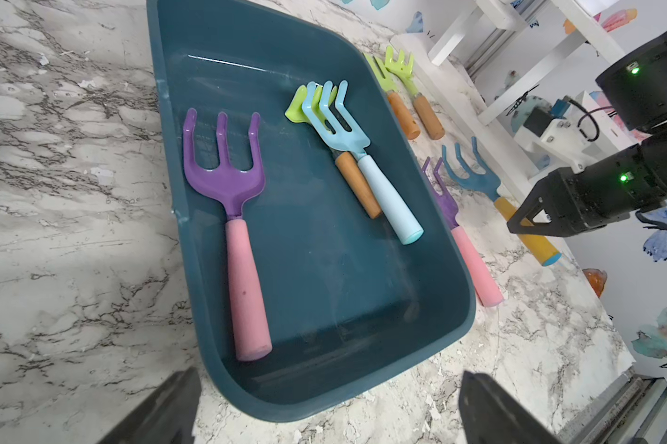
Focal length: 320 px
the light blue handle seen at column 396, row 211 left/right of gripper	right
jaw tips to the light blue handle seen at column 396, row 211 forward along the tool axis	230mm
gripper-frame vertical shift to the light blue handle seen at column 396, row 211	66mm down
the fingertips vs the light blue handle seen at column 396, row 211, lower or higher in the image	lower
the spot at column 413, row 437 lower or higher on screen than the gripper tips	lower
